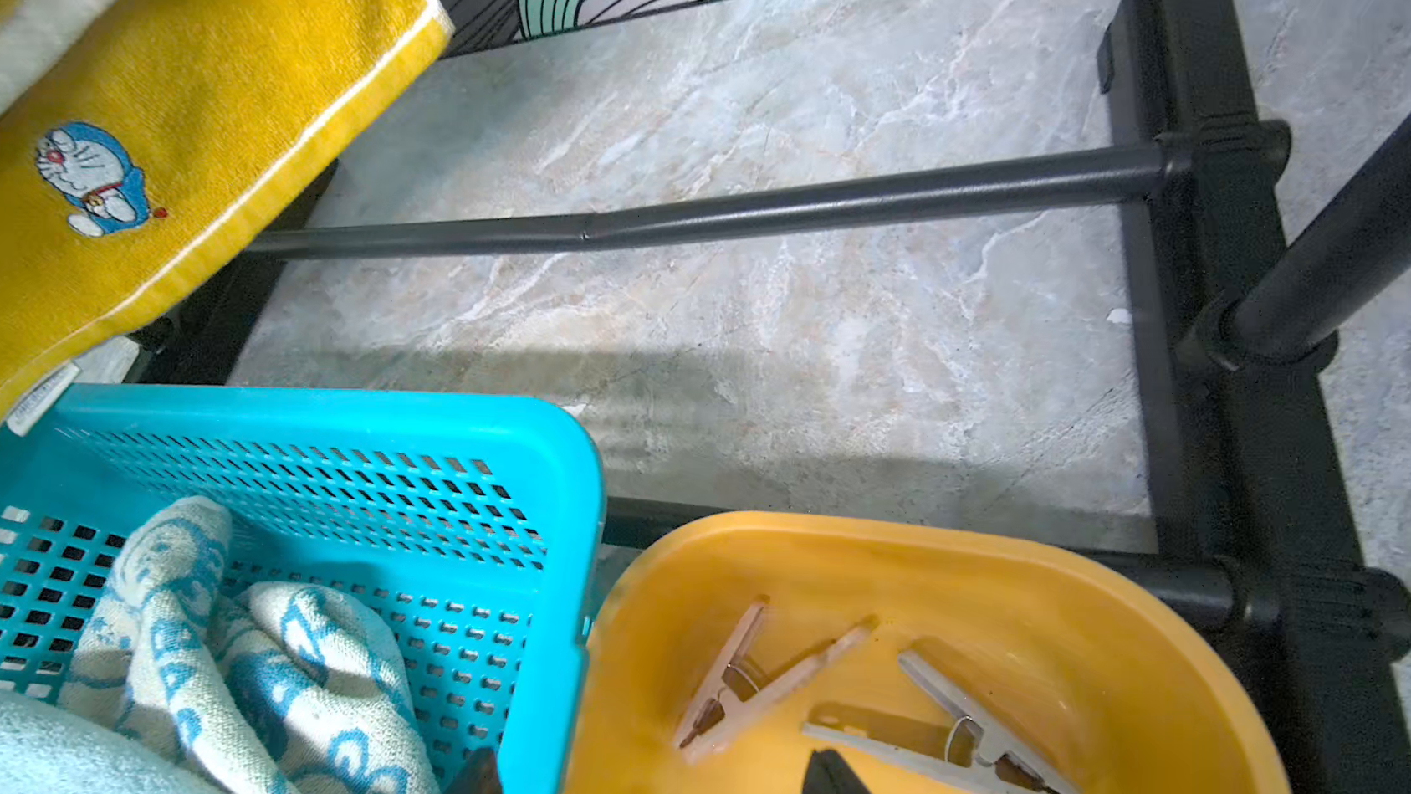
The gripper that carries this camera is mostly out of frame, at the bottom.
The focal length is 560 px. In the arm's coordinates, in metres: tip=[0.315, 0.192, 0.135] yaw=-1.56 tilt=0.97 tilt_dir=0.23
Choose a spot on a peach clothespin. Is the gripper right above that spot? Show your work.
Peach clothespin: at (722, 712)
Going straight down, the gripper lands at: (757, 778)
Offset right in the image ≈ -0.010 m
Offset up in the image ≈ 0.020 m
Image right, in the arm's axes = (cos(yaw), sin(yaw)) = (cos(-1.56), sin(-1.56)) = (0.011, -1.000)
Image up, in the arm's axes = (-sin(yaw), cos(yaw)) = (1.000, 0.011)
Move = offset right × image right + offset up × image up = -0.010 × (0.011, -1.000) + 0.020 × (1.000, 0.011) = (0.020, 0.010) m
New position = tip + move = (0.315, 0.192) + (0.020, 0.010) = (0.335, 0.202) m
Distance to move = √(0.020² + 0.010²) = 0.022 m
Lined up (within 0.02 m)? 0.022 ≥ 0.02, so no
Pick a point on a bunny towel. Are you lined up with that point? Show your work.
Bunny towel: at (258, 684)
Going straight down, the gripper lands at: (757, 778)
Offset right in the image ≈ -0.201 m
Offset up in the image ≈ 0.030 m
Image right, in the arm's axes = (cos(yaw), sin(yaw)) = (cos(-1.56), sin(-1.56)) = (0.011, -1.000)
Image up, in the arm's axes = (-sin(yaw), cos(yaw)) = (1.000, 0.011)
Move = offset right × image right + offset up × image up = -0.201 × (0.011, -1.000) + 0.030 × (1.000, 0.011) = (0.028, 0.201) m
New position = tip + move = (0.315, 0.192) + (0.028, 0.201) = (0.343, 0.393) m
Distance to move = √(0.028² + 0.201²) = 0.203 m
Lined up (within 0.02 m)? 0.203 ≥ 0.02, so no
